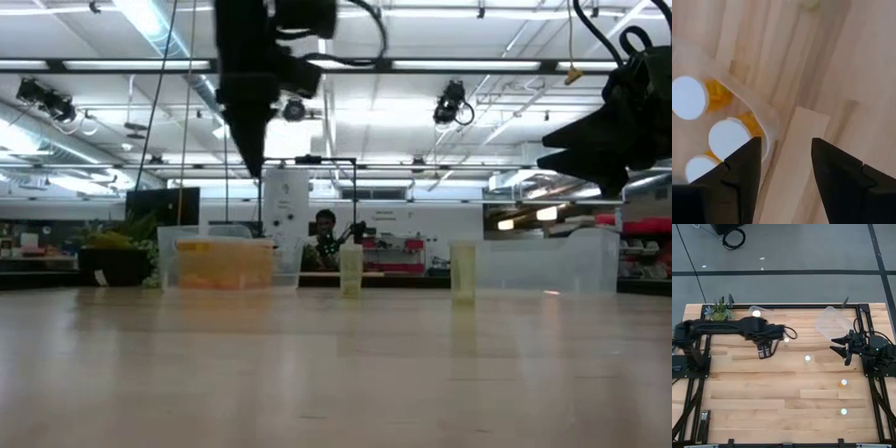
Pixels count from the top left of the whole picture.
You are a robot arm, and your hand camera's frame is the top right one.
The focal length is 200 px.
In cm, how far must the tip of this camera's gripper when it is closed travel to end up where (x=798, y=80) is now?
14.2

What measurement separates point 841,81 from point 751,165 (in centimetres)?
17.9

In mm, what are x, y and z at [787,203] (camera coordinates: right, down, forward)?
(4, 125, 273)

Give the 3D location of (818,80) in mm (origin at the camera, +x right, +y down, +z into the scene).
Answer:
(39, -36, 234)

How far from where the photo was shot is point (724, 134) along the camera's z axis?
0.192m

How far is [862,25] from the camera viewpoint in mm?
215

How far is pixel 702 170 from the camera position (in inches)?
8.06

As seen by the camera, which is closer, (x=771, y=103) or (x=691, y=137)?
(x=771, y=103)

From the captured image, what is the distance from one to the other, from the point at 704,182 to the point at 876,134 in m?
0.214

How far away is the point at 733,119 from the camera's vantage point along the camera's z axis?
19.2 cm

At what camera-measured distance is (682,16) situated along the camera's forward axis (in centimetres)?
25.6

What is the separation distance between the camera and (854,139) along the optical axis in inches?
9.38

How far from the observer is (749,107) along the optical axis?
0.834 feet

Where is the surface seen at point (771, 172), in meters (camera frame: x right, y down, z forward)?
(-0.017, 0.081, 0.269)

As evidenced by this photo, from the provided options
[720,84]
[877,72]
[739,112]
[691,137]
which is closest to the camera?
[877,72]

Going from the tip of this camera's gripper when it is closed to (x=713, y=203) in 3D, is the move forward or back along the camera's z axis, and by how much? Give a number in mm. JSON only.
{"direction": "back", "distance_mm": 70}

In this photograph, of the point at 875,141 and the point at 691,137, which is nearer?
the point at 875,141

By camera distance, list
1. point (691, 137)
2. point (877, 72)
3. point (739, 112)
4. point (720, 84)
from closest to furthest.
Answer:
1. point (877, 72)
2. point (720, 84)
3. point (739, 112)
4. point (691, 137)

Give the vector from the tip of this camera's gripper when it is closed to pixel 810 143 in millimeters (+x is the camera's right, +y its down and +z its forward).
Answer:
(29, 19, 140)

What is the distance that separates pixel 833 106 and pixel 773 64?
0.285 feet

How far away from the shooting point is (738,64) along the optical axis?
252mm

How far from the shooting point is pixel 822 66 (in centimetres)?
23.1

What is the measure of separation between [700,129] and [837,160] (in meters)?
0.246

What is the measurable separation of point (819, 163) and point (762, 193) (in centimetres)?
21.1

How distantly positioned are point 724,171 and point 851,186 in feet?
0.138

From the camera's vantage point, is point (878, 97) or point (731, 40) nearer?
point (878, 97)

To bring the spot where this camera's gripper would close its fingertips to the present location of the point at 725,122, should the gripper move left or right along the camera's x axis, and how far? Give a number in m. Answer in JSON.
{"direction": "left", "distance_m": 0.060}
